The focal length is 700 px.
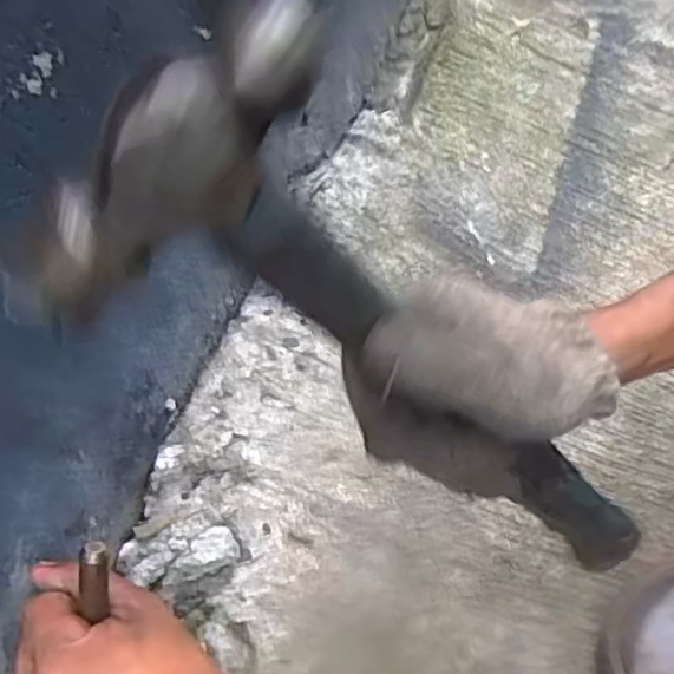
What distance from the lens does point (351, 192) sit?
66.0cm

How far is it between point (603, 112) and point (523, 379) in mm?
597

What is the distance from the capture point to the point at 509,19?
0.84 meters

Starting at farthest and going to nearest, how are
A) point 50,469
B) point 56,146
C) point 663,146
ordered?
1. point 663,146
2. point 50,469
3. point 56,146

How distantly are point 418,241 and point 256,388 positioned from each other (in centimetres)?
21.1

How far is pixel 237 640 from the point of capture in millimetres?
440

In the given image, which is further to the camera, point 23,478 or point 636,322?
point 23,478

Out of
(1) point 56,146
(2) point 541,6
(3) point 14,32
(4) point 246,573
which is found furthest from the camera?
(2) point 541,6

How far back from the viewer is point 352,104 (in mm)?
691

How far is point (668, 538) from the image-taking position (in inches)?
19.78

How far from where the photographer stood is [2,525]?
35.0cm

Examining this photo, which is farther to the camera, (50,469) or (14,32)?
(50,469)

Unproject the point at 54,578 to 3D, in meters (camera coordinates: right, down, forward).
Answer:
(-0.137, 0.118, 0.338)

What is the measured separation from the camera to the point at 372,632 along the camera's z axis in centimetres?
45.2

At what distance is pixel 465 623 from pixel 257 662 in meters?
0.14

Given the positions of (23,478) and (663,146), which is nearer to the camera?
(23,478)

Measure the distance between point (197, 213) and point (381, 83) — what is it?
566mm

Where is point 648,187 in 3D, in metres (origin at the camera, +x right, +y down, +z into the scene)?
(0.318, -0.150, 0.719)

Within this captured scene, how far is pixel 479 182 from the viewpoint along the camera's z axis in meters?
0.69

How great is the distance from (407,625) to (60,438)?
0.827 feet

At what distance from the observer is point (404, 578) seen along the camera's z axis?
47.3 cm

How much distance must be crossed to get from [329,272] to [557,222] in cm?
47.9

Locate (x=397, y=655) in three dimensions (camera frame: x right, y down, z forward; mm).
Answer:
(40, 212, 445)
